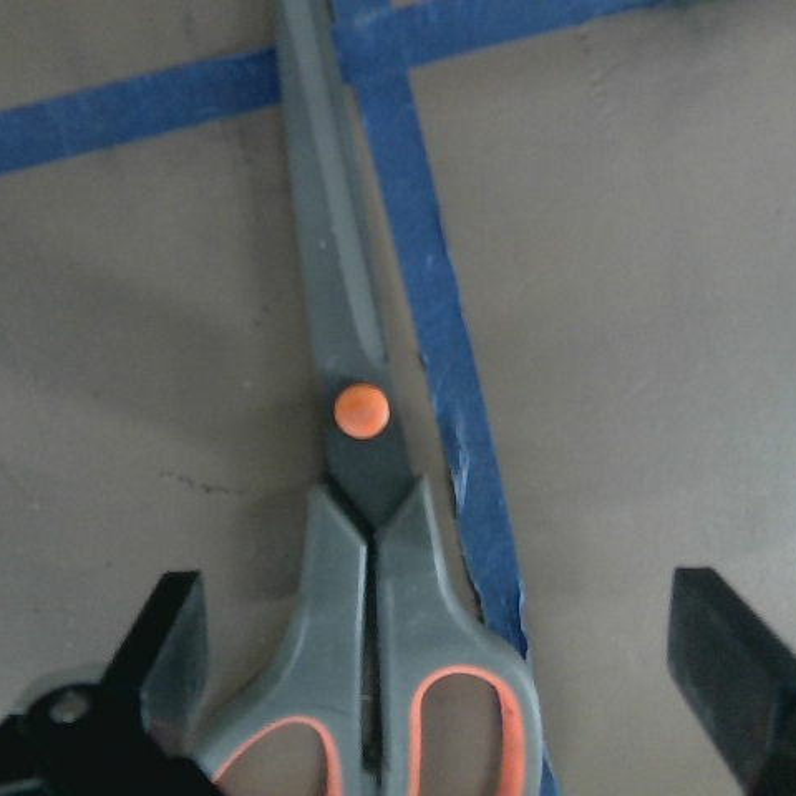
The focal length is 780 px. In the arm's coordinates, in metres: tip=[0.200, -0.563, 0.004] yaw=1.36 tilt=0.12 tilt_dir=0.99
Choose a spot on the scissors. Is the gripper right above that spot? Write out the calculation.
Scissors: at (364, 481)
Where the gripper would land: (438, 584)
Offset right in the image ≈ -0.014 m
Offset up in the image ≈ 0.023 m
Image right, in the arm's axes = (cos(yaw), sin(yaw)) = (cos(1.36), sin(1.36)) = (0.209, 0.978)
Image up, in the arm's axes = (-sin(yaw), cos(yaw)) = (-0.978, 0.209)
Move = offset right × image right + offset up × image up = -0.014 × (0.209, 0.978) + 0.023 × (-0.978, 0.209) = (-0.025, -0.009) m
Goal = tip + move = (0.200, -0.563) + (-0.025, -0.009) = (0.175, -0.572) m
Length of the move = √((-0.025)² + (-0.009)²) = 0.027 m
Lined up (within 0.02 m)? 0.027 ≥ 0.02, so no
